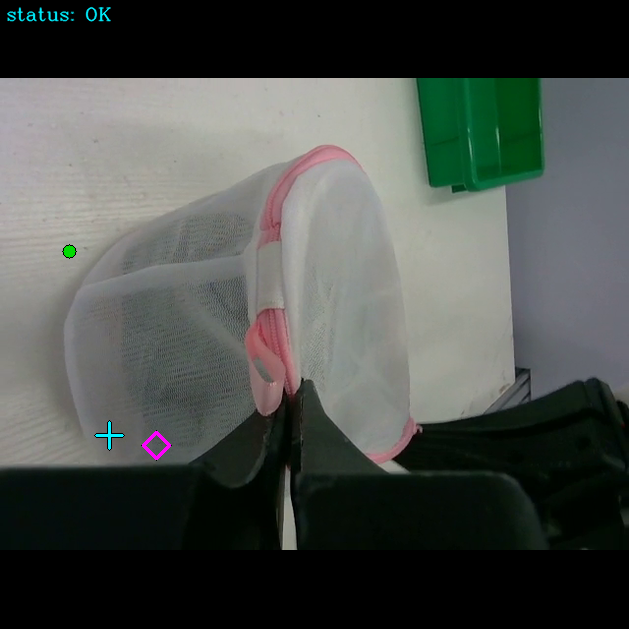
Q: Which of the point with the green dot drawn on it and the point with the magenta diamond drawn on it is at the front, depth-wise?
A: That's the point with the magenta diamond drawn on it.
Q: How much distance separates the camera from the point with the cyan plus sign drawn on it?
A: I'd say 205mm.
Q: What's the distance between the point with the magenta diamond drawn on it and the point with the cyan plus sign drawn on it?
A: They're about 38mm apart.
